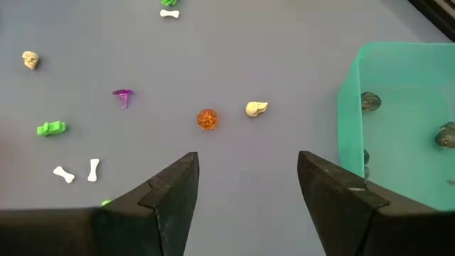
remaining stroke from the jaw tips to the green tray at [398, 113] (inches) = 5
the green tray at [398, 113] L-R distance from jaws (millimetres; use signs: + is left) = -170
